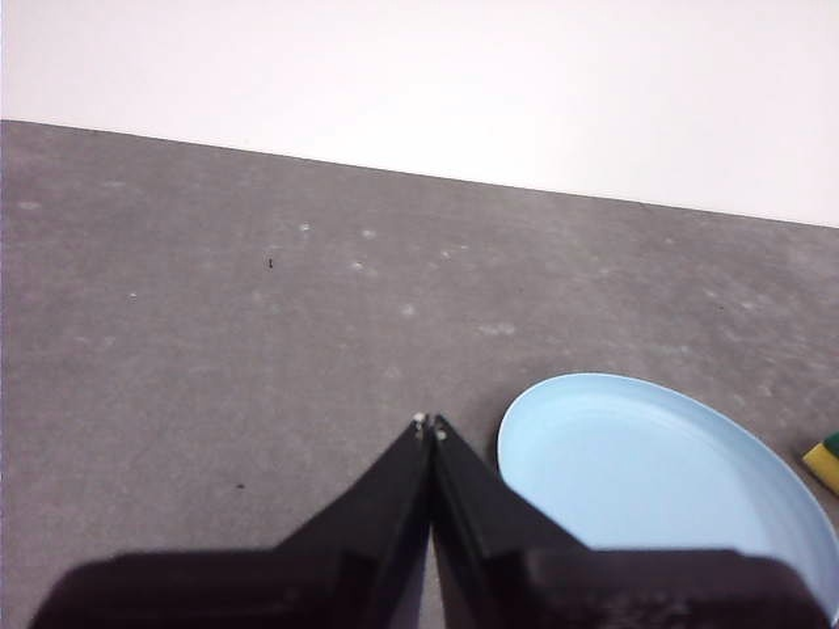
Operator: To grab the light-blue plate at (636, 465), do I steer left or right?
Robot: Right
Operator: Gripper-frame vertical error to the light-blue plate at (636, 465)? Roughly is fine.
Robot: Down: 163 millimeters
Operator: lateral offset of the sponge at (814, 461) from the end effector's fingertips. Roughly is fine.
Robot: Right: 278 millimeters
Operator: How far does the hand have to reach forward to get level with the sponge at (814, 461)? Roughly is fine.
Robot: Roughly 253 millimeters
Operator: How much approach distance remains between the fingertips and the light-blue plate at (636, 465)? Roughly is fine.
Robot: Roughly 226 millimeters
